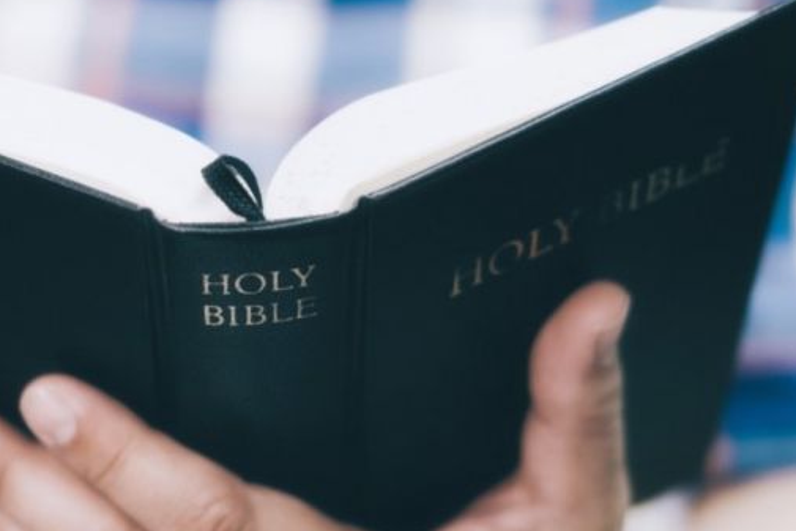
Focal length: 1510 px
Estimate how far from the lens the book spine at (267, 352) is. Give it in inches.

13 in from the camera.

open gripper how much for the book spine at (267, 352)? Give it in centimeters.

4 cm

